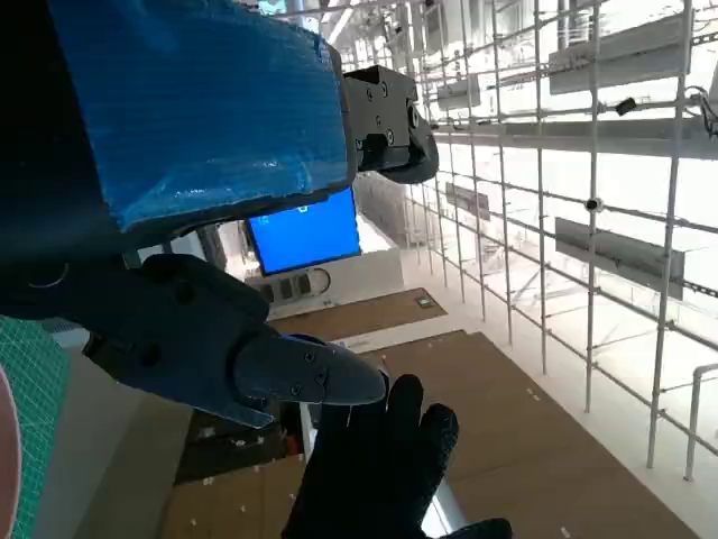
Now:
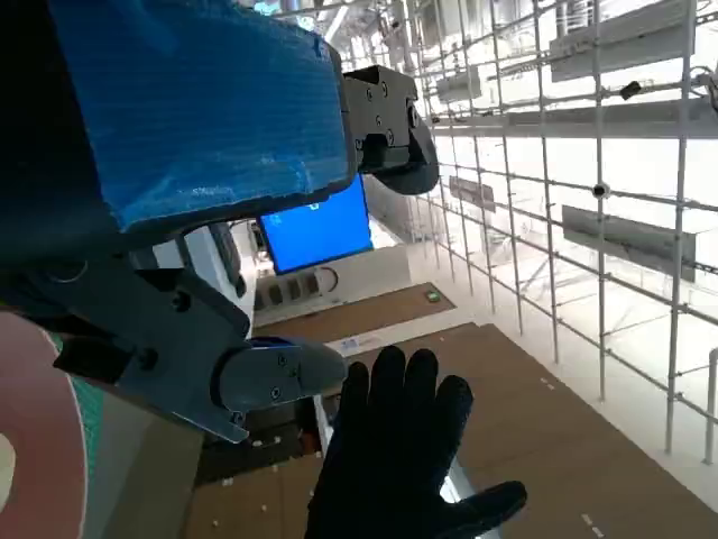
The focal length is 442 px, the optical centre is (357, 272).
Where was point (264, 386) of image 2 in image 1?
on the gripper
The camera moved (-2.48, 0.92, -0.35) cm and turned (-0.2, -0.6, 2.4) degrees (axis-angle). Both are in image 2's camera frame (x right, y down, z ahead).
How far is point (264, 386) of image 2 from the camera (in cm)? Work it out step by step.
Match in image 1: it moves with the camera, so can't triangulate
Estimated depth ≈ 9.4 cm
